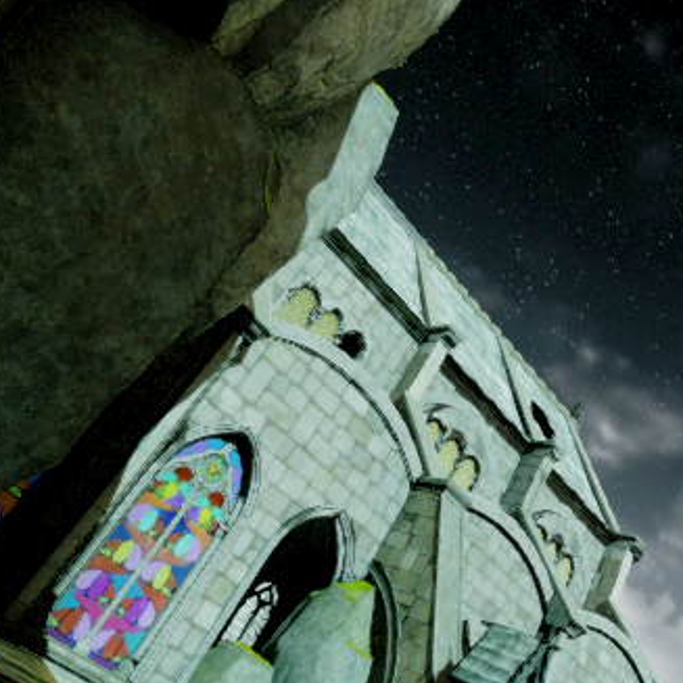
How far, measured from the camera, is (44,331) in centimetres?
535

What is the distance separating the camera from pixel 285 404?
13932 millimetres

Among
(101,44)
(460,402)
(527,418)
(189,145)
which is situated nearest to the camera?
(101,44)

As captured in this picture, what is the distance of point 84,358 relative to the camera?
18.9 ft

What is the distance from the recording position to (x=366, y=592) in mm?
14051

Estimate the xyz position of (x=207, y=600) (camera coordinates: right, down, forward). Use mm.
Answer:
(-2373, 4763, 12807)

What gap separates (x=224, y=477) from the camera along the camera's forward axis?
13399mm

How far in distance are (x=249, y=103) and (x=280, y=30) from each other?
127 cm

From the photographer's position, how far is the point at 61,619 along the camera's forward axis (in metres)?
25.3

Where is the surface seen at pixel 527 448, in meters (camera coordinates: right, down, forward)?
(6.53, 3.67, 22.67)

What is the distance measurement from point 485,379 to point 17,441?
1938 cm

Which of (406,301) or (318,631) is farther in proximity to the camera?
(406,301)

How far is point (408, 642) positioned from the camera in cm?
1248

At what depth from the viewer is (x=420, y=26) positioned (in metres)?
10.2

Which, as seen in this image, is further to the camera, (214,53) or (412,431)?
(412,431)

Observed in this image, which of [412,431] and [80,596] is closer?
[412,431]

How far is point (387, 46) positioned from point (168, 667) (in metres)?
11.0

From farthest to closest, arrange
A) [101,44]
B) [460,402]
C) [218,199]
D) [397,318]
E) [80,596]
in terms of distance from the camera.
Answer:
[80,596] > [460,402] > [397,318] > [218,199] > [101,44]

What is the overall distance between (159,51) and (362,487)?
11105 millimetres

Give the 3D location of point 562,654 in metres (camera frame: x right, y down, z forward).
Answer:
(6.16, 8.58, 18.10)

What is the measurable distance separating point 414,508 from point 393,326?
6388 millimetres

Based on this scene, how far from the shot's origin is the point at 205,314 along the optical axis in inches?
349

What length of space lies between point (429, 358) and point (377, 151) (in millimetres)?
9592
